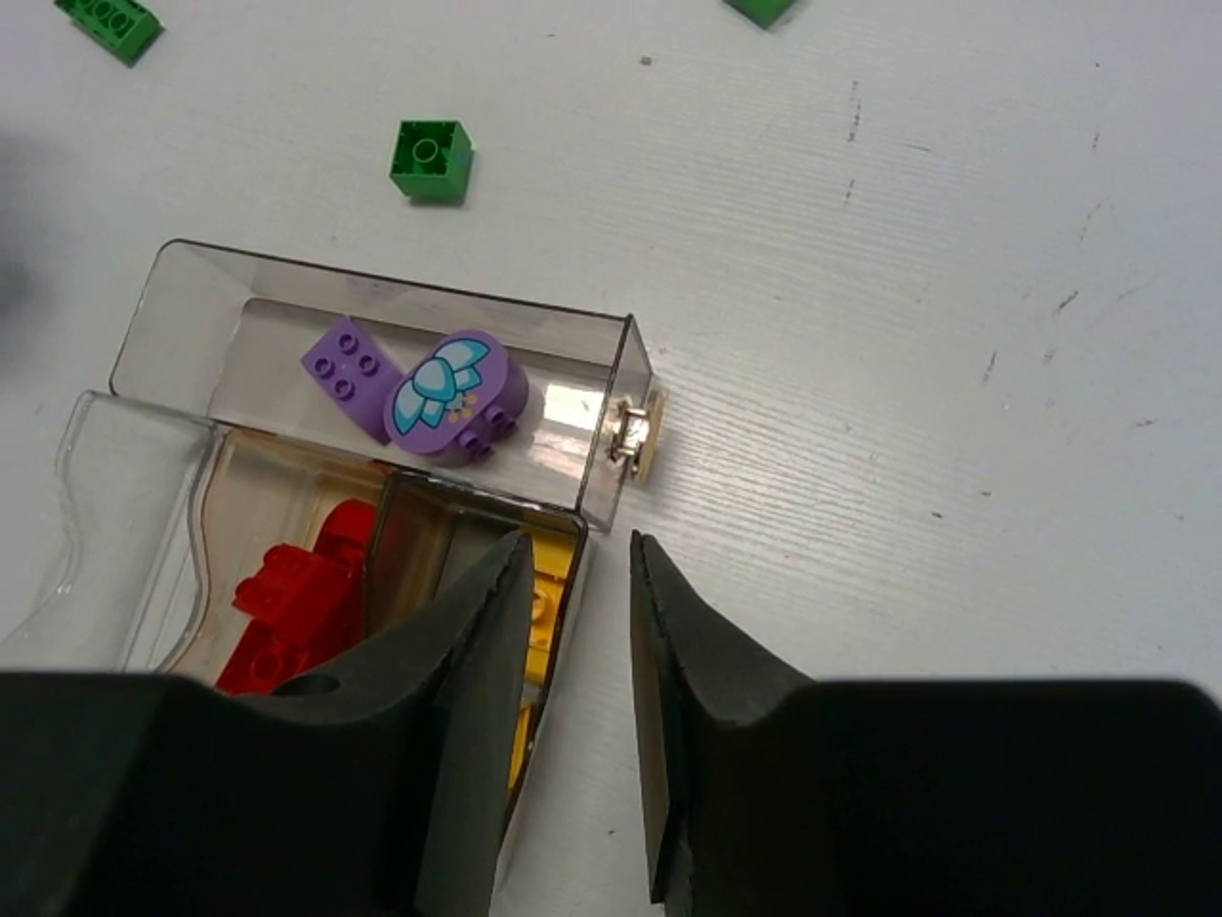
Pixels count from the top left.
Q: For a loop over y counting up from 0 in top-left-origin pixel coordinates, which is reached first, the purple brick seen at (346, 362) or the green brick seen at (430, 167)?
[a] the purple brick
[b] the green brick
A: [b]
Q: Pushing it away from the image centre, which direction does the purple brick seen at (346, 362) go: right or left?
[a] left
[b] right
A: [a]
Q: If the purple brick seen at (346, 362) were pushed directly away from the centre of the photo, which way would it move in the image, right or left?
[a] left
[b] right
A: [a]
